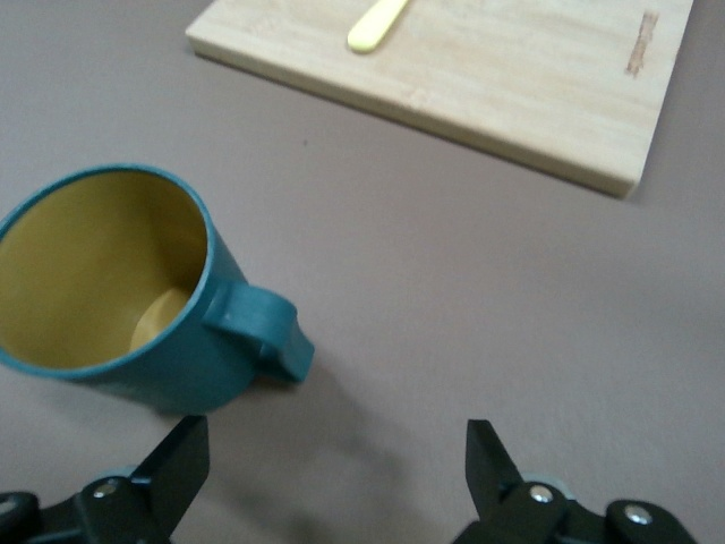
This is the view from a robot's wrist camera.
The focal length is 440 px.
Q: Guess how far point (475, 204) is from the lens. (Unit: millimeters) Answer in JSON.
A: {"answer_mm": 267}
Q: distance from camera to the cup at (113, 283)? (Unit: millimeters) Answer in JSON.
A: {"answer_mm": 206}
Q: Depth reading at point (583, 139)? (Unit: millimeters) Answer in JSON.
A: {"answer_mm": 267}
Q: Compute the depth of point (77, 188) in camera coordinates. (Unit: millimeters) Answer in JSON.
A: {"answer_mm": 168}
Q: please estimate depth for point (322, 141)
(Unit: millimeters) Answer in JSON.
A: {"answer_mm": 294}
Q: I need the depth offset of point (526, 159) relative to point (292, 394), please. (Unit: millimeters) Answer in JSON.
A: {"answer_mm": 54}
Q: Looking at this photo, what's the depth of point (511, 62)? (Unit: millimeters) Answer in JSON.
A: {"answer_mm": 298}
